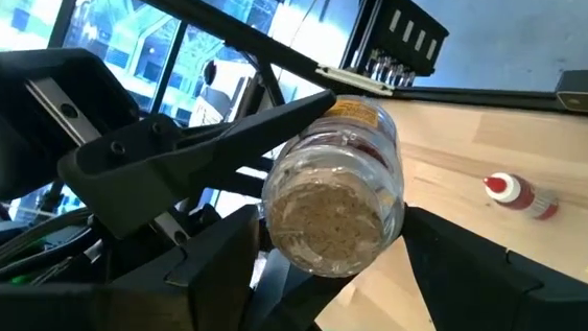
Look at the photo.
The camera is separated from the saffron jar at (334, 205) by 9 cm.
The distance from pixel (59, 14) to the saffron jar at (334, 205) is 345 cm.
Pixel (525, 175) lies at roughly 40 cm from the camera.
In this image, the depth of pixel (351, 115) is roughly 12 cm.
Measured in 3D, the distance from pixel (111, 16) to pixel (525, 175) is 331 cm.
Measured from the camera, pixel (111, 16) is 284 cm away.
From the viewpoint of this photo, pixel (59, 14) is 270 cm away.
